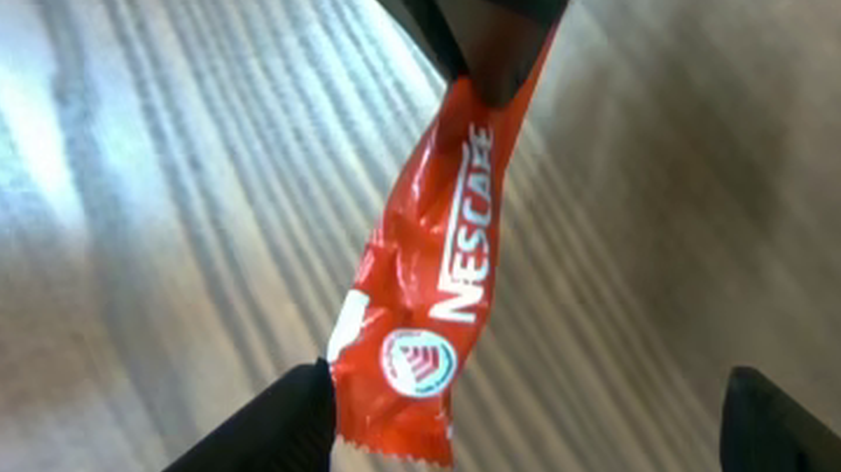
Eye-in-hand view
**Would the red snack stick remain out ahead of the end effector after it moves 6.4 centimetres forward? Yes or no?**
no

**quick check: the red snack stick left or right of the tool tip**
left

